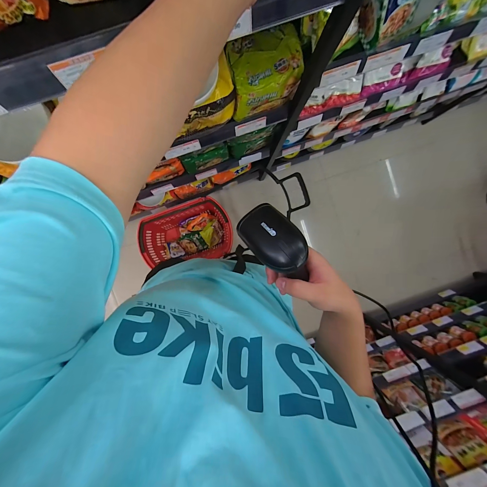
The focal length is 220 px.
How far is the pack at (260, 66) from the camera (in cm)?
58.9
